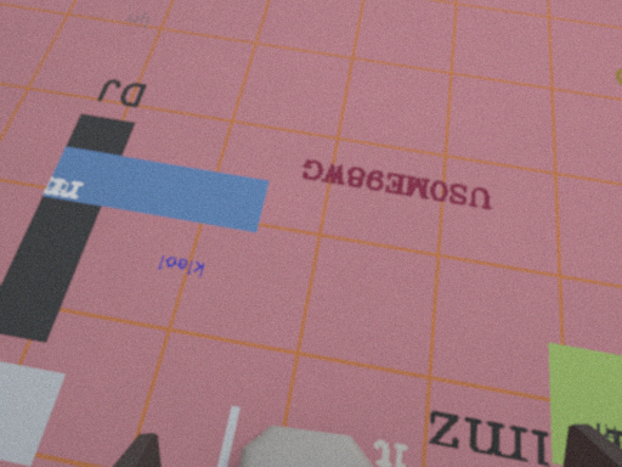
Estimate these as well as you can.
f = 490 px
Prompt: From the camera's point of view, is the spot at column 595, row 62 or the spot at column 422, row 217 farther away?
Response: the spot at column 595, row 62

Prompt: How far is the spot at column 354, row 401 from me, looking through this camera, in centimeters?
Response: It's about 12.8 centimetres away.

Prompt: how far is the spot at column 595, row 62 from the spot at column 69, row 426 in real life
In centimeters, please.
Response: Approximately 20.9 centimetres.

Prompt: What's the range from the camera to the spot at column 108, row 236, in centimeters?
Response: That's 14.6 centimetres.

